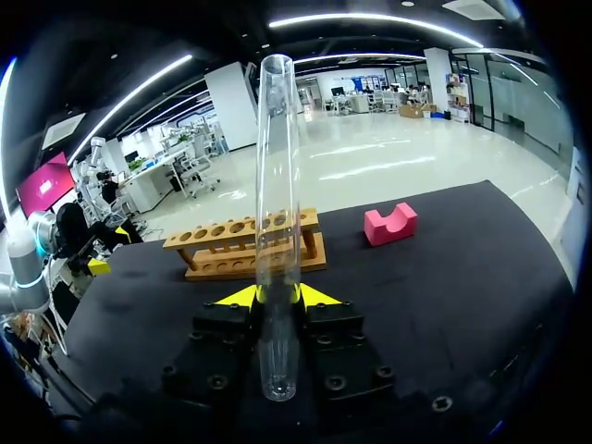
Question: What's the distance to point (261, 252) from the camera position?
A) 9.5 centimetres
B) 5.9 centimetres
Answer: A

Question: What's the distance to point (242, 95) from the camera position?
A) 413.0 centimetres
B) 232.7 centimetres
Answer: A

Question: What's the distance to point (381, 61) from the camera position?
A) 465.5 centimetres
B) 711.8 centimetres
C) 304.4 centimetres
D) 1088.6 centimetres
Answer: A

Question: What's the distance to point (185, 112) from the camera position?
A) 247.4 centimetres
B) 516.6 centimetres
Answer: B

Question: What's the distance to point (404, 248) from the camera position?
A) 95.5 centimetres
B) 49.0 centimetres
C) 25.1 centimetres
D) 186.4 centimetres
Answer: C

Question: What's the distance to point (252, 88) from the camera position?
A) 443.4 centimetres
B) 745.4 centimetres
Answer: A

